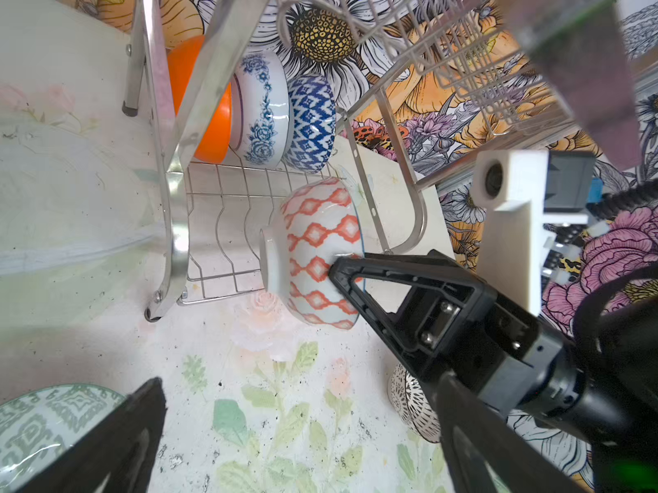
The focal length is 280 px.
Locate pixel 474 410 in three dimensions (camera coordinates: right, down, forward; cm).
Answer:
(4.0, 4.2, 8.2)

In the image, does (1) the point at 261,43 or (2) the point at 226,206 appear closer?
(2) the point at 226,206

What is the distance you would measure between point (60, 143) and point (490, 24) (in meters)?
0.592

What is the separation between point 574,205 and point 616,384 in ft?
0.322

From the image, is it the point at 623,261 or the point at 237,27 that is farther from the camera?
the point at 623,261

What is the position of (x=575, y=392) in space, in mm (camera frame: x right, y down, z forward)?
(145, 80, 182)

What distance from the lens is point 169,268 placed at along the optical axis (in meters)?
0.172

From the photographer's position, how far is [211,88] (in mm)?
121

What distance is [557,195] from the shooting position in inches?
6.23

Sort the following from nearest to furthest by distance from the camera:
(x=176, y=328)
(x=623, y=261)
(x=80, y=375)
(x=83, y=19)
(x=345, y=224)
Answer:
(x=345, y=224)
(x=80, y=375)
(x=176, y=328)
(x=83, y=19)
(x=623, y=261)

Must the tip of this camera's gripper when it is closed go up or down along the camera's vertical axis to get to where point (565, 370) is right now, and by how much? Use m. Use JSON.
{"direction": "down", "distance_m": 0.019}

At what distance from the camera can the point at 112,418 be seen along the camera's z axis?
7.0cm

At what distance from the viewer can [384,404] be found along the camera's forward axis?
0.440 meters

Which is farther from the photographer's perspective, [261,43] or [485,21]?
[485,21]

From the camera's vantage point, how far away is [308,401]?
354 millimetres

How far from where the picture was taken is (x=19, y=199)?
0.219 metres

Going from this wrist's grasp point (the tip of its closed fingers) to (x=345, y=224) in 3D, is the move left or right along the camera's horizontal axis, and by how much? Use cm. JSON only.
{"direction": "right", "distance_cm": 2.0}

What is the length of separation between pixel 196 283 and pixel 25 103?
0.234 m

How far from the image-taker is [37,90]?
0.249m

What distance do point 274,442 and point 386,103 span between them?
438 millimetres

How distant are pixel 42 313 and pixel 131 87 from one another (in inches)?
8.91

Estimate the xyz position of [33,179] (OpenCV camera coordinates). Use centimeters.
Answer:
(-27.5, -5.8, 22.9)

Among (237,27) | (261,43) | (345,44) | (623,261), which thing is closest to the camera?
(237,27)

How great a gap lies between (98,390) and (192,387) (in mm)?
99

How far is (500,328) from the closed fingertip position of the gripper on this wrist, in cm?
12.0

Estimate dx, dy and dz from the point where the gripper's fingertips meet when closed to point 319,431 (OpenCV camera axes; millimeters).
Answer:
(-4, 168, 258)

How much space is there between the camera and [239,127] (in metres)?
0.270
